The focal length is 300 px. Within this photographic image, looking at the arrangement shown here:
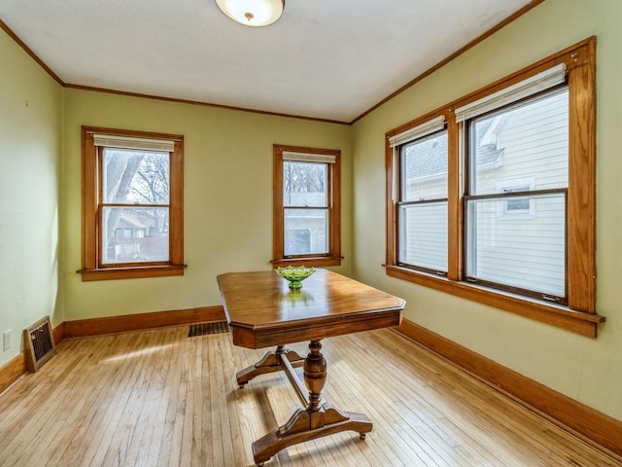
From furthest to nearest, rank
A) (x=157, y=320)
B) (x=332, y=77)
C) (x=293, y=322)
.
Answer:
1. (x=157, y=320)
2. (x=332, y=77)
3. (x=293, y=322)

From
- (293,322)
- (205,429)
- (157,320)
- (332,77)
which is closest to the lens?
(293,322)

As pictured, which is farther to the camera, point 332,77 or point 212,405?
point 332,77

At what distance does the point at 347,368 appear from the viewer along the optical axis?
8.31ft

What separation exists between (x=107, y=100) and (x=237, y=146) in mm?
1431

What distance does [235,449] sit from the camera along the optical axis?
1.62m

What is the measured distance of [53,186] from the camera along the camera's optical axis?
2896 mm

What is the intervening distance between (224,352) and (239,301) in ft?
4.61

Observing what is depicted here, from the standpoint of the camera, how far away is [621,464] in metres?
1.49

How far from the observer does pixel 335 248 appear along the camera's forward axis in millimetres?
4219

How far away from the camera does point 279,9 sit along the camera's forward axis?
190 centimetres

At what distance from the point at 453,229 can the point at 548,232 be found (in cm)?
72

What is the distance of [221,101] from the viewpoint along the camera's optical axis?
11.5 feet

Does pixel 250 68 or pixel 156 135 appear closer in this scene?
pixel 250 68

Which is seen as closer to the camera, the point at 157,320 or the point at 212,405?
the point at 212,405

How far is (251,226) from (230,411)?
2.25m

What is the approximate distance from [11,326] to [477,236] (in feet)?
12.4

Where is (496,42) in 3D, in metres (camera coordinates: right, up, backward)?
(1.37, 1.41, -2.19)

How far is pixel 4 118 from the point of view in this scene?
2186 mm

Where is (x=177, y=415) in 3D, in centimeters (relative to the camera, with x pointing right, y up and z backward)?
(-86, -117, -191)

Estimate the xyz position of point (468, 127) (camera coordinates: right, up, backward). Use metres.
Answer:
(1.33, 0.89, -2.50)

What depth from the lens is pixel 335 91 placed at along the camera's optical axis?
3258 millimetres

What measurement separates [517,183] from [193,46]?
271 centimetres
